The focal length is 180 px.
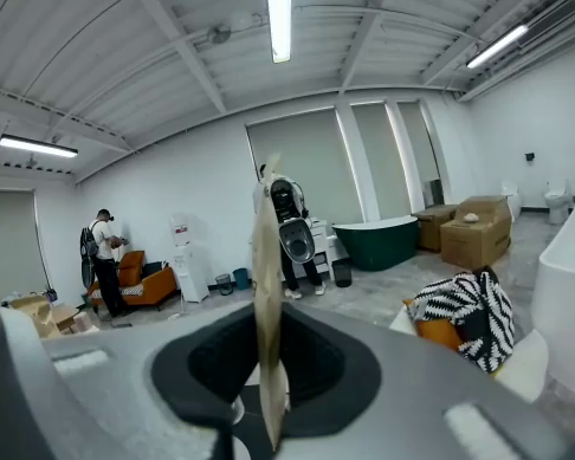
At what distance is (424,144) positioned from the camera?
9.589 ft

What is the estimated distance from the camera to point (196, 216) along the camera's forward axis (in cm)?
270.4

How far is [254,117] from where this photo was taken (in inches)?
103.15

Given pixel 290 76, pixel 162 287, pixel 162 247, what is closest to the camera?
pixel 290 76

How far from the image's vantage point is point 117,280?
2234mm

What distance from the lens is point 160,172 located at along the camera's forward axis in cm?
258.8

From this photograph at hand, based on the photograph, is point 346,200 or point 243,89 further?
point 346,200

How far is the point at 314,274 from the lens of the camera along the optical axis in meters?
2.055

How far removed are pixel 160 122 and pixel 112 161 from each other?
1339 millimetres

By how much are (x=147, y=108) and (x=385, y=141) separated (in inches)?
154.98

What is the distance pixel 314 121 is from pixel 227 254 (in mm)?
2690

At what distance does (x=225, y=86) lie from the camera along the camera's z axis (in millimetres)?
1993

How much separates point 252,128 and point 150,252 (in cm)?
287.5

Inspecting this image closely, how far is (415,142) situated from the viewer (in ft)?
9.543

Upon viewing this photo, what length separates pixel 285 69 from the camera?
1939 mm

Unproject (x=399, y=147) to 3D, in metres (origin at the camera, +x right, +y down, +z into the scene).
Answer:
(2.094, -1.485, 2.841)

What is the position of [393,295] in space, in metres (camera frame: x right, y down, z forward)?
(1.086, 0.676, 1.676)

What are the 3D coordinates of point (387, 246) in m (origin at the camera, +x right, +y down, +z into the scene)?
(1.301, 0.228, 2.198)

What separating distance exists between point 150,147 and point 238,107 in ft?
5.896

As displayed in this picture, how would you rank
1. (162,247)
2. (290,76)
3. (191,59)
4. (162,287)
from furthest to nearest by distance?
(162,247)
(162,287)
(290,76)
(191,59)

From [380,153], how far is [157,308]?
4504mm

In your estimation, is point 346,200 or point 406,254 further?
point 346,200

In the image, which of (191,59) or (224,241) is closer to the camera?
(191,59)
